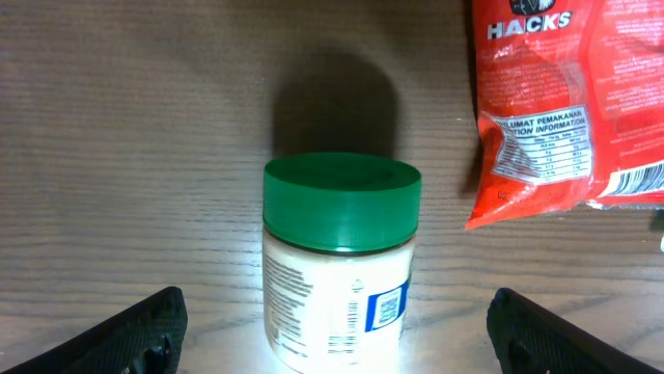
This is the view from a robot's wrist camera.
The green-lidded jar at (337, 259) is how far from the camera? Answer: The range from the camera to the green-lidded jar at (337, 259) is 11.8 cm.
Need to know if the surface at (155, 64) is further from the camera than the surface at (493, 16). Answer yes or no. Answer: yes
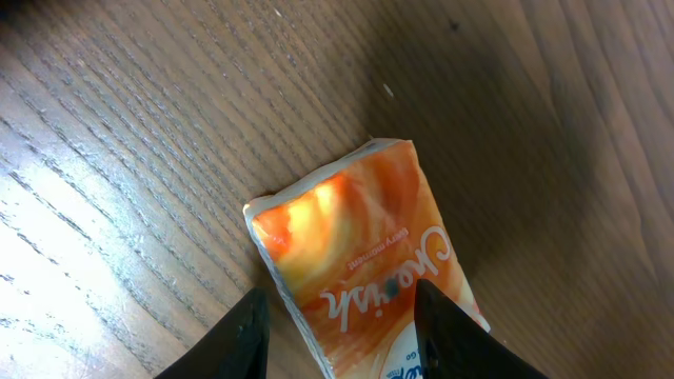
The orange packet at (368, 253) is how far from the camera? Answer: The range from the camera to the orange packet at (368, 253) is 9.4 cm.
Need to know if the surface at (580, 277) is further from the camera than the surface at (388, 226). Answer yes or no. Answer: yes
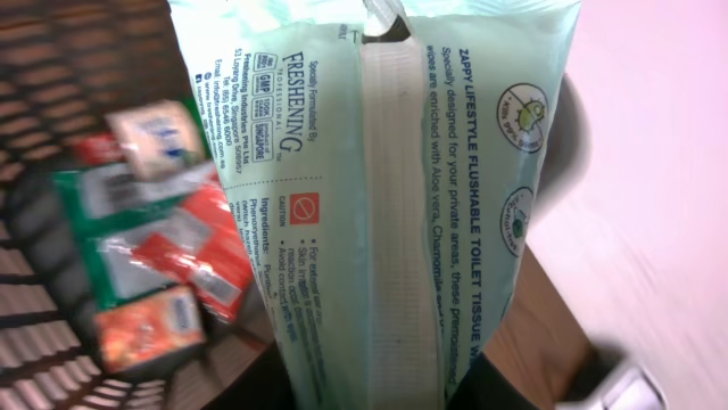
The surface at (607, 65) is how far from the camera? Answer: The range from the camera to the surface at (607, 65) is 40.2 cm.
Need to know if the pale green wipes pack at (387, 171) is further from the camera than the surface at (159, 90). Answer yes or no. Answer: no
